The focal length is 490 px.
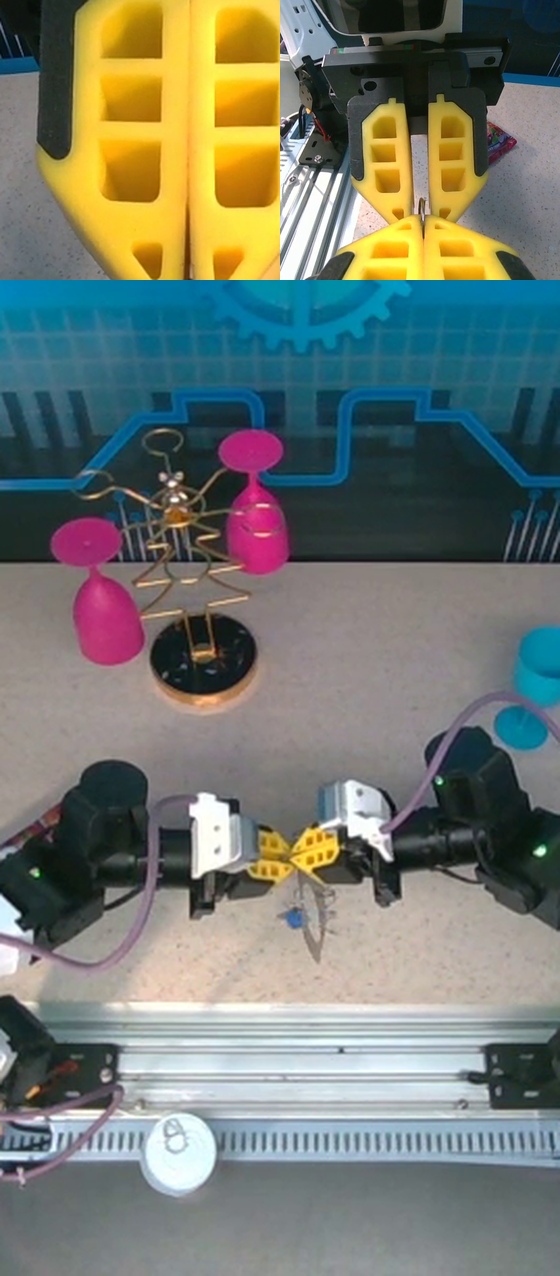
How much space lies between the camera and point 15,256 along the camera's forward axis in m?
0.423

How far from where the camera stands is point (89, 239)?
0.258ft

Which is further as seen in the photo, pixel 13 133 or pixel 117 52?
pixel 13 133

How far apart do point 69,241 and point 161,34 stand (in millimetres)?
362

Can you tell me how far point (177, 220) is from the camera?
3.02 inches

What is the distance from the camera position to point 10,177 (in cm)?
51.9

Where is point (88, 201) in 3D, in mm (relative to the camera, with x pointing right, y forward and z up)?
(-8, 79, -10)

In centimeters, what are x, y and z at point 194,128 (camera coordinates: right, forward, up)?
(0.9, 8.0, 0.2)

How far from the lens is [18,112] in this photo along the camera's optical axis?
626 mm

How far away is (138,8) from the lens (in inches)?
3.38

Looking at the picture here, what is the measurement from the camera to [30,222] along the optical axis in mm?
456

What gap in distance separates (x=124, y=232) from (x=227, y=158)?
2.1 centimetres

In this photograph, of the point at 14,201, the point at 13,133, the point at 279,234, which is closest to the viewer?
the point at 279,234

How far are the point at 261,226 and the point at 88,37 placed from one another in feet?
0.139

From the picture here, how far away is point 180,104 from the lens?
8.1 centimetres

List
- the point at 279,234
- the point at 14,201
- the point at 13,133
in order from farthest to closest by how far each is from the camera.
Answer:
1. the point at 13,133
2. the point at 14,201
3. the point at 279,234

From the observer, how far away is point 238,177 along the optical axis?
84 millimetres

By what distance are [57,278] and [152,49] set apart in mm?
338

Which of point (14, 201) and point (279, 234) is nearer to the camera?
point (279, 234)

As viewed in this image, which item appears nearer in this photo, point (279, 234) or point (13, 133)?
point (279, 234)

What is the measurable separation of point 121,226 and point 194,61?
0.030 meters

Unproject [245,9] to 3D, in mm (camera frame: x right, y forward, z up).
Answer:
(18, 83, 22)

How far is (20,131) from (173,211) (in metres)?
0.532
